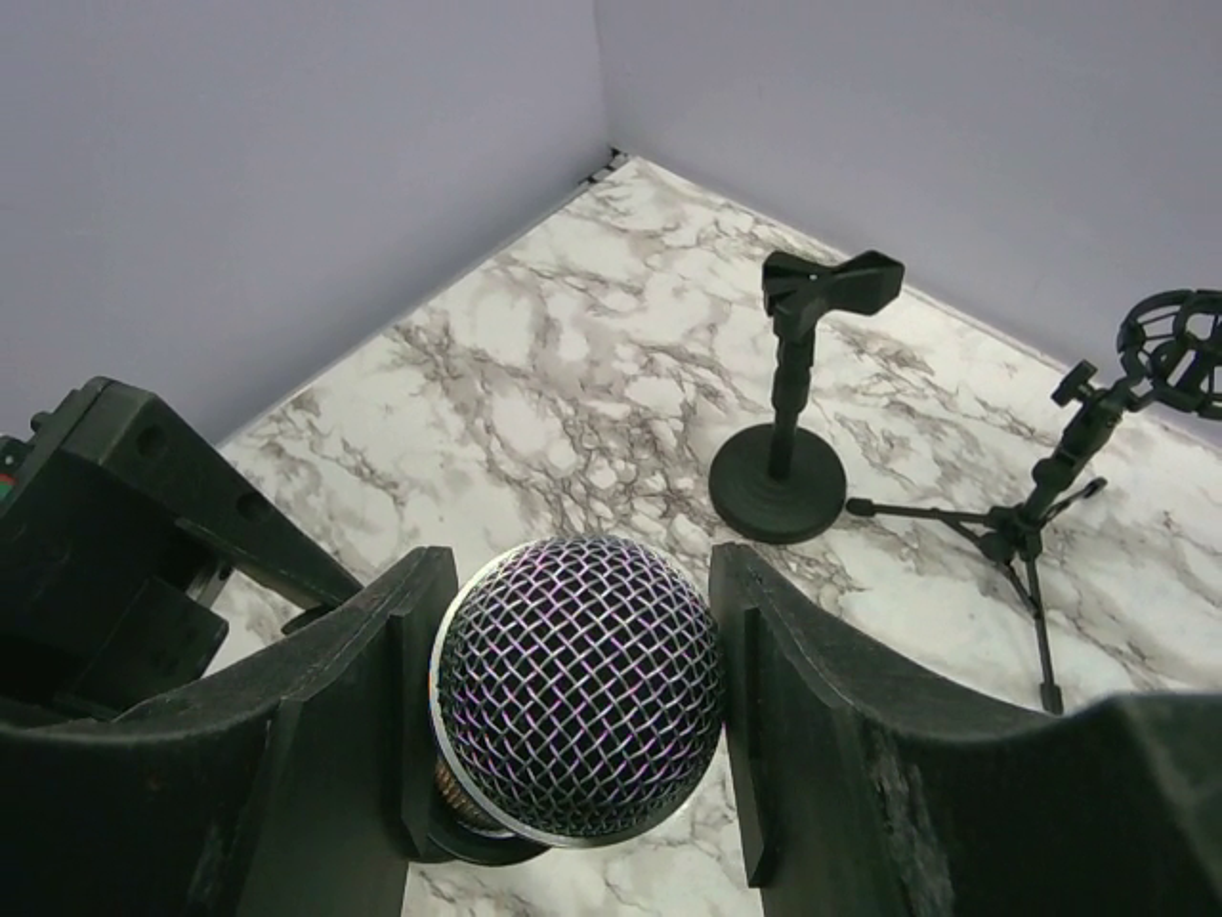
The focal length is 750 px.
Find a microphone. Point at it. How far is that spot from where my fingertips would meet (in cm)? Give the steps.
Where the fingertips would meet: at (585, 562), depth ≈ 14.9 cm
Microphone: at (575, 667), depth ≈ 11.0 cm
Ahead = object depth − fingertip depth = 11.0 − 14.9 = -3.9 cm
Right of the fingertips ≈ 0.0 cm
Down from the fingertips ≈ 1.0 cm
Total distance = √(ahead² + right² + down²) = √((-3.9)² + 0.0² + 1.0²) = 4.0 cm
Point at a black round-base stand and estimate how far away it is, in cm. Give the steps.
Pixel: (795, 507)
Opposite edges: (711, 484), (846, 484)
Apparent span = 846 − 711 = 135 px
True span ≈ 10.7 cm
Depth = focal length × true span / apparent span = 750 × 10.7 / 135 = 59.4 cm
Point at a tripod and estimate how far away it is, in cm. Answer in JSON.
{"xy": [1012, 535], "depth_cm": 50.2}
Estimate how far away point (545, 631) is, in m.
0.113
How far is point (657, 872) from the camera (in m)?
0.468
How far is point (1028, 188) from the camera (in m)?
0.585
